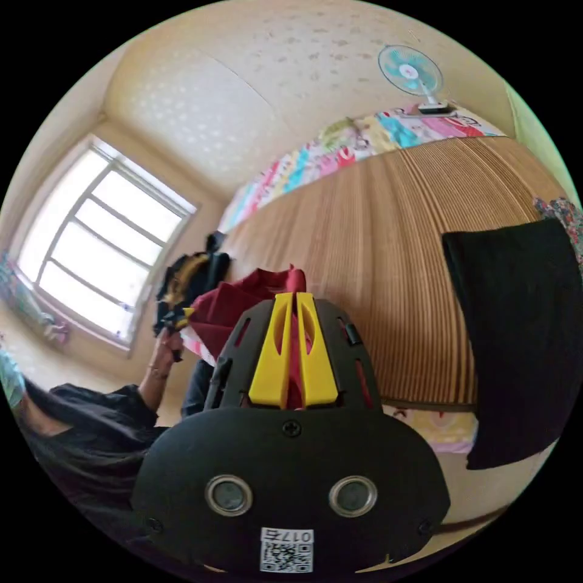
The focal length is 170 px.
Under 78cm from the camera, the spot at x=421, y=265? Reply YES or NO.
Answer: YES.
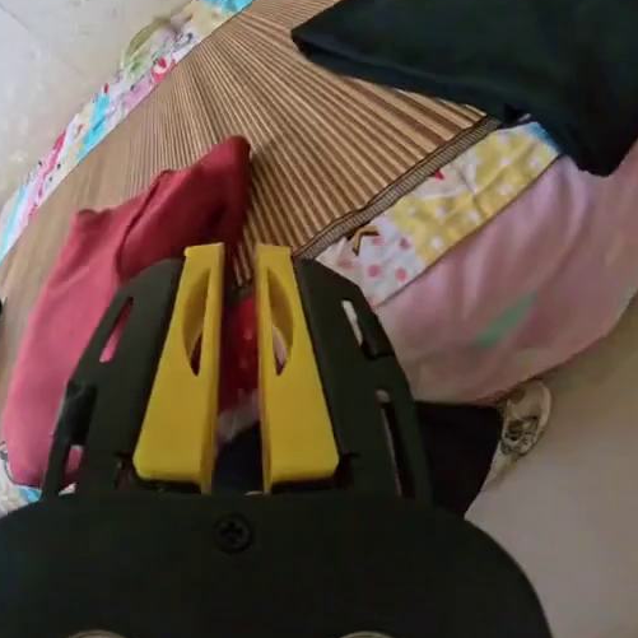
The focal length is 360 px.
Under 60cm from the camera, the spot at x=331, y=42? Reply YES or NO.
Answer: YES.
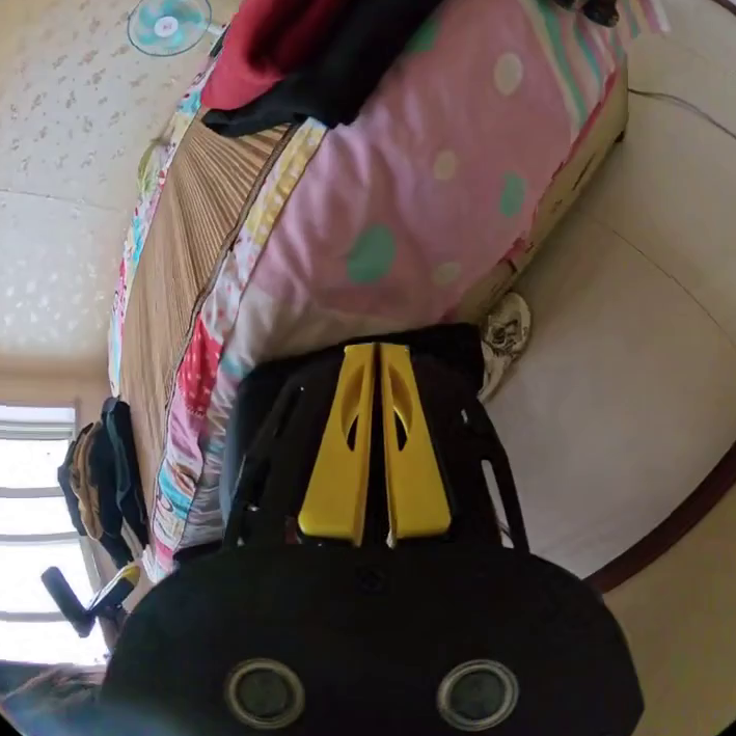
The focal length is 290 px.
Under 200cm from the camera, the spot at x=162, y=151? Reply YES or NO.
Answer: YES.
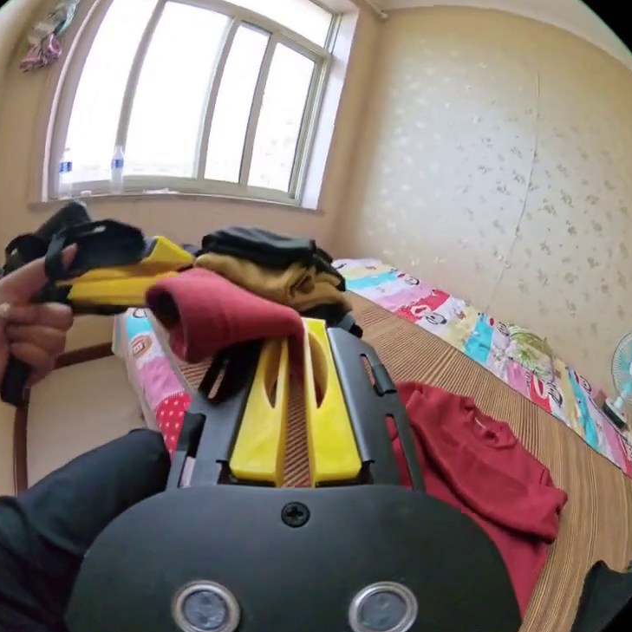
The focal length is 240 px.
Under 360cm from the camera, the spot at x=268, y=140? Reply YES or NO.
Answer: YES.
